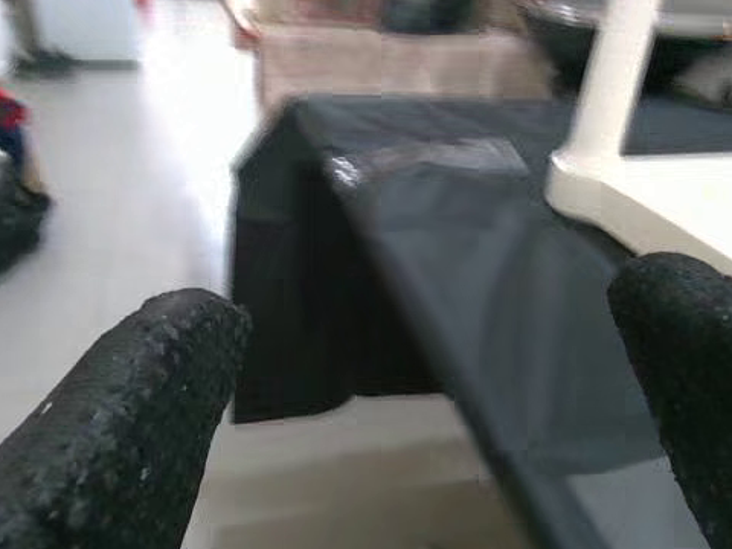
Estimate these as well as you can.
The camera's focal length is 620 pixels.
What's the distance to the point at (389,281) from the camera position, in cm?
I'd estimate 39 centimetres.
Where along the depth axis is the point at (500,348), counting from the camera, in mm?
Its depth is about 325 millimetres.
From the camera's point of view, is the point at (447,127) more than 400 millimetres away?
yes
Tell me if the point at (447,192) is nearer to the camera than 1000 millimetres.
yes
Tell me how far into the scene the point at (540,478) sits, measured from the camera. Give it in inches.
That's 10 inches.
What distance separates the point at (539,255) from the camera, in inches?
Roughly 16 inches.
